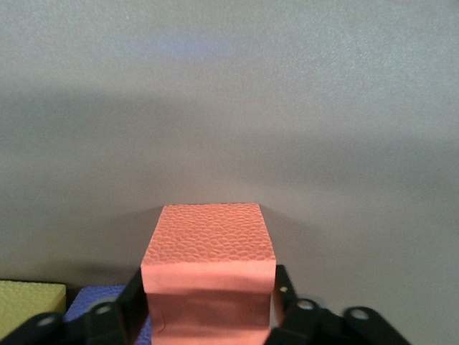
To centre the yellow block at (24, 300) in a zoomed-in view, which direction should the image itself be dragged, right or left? Right.
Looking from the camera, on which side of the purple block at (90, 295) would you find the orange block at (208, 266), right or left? Right.
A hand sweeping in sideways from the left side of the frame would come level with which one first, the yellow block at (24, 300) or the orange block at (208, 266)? The yellow block.
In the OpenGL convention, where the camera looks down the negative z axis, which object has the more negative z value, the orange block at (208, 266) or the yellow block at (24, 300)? The yellow block.
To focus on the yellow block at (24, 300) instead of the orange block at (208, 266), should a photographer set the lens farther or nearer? Farther.
